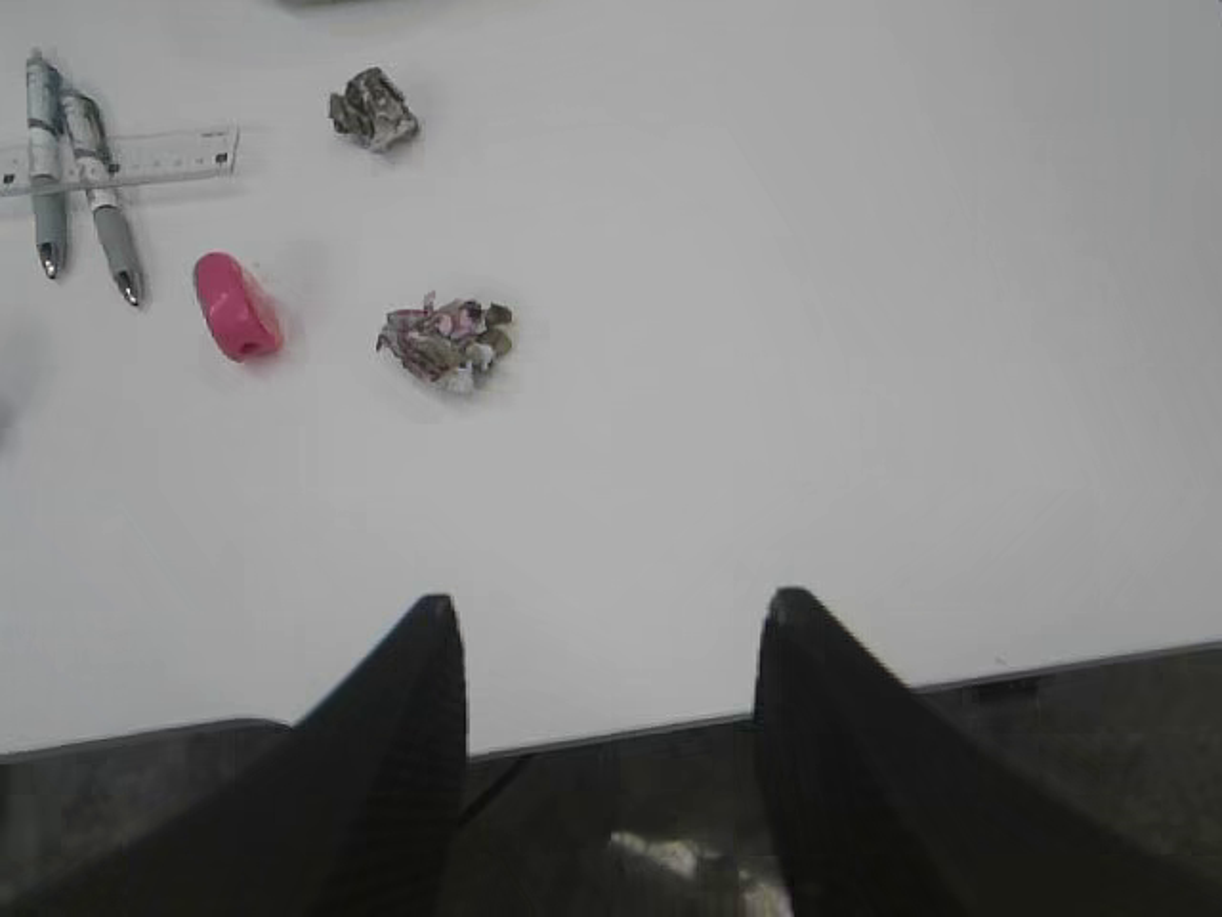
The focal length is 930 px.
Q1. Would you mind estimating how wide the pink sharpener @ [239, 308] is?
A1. 2.6 cm

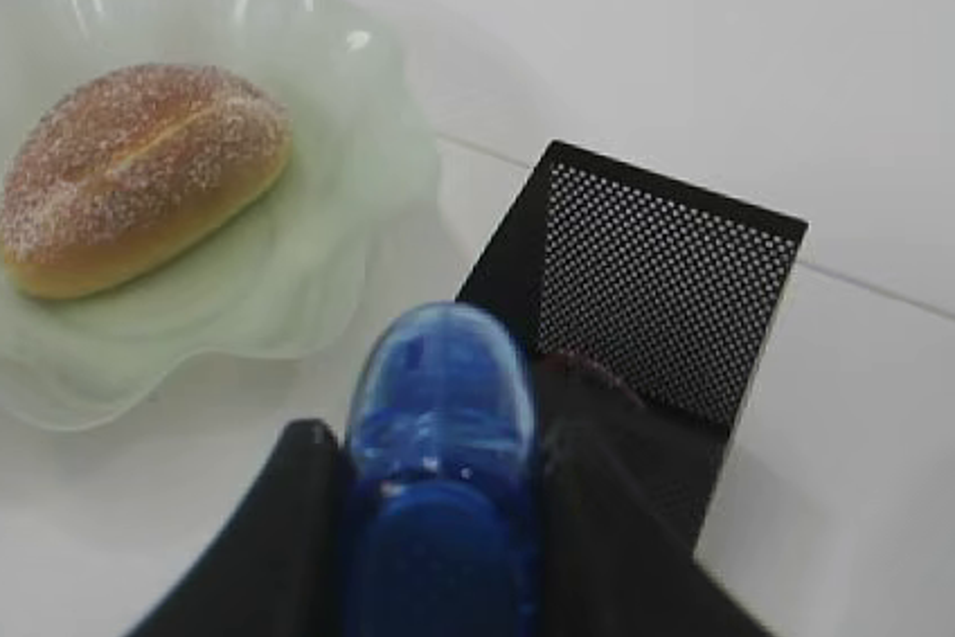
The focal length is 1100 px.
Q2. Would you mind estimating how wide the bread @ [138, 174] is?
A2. 6.8 cm

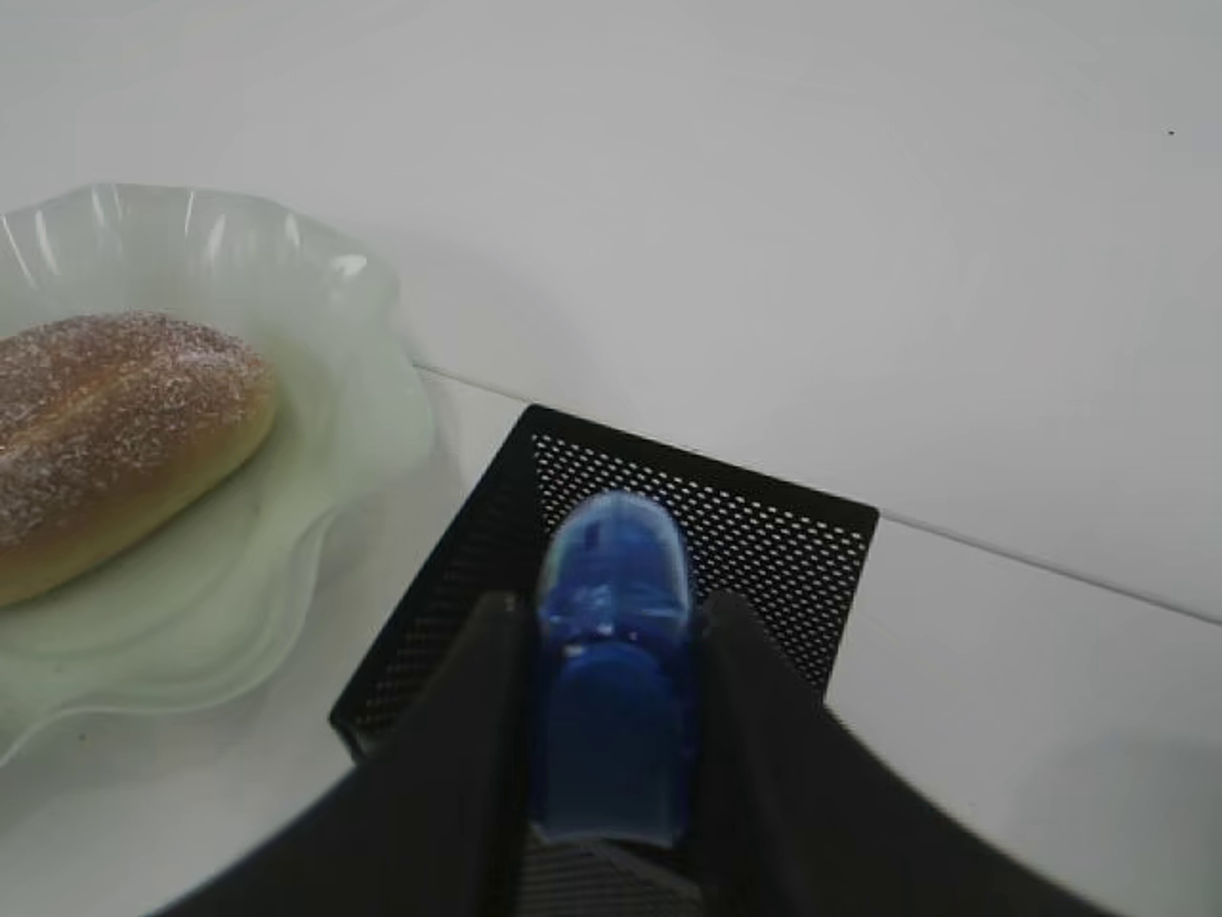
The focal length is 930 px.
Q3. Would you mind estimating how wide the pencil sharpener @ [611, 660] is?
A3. 1.7 cm

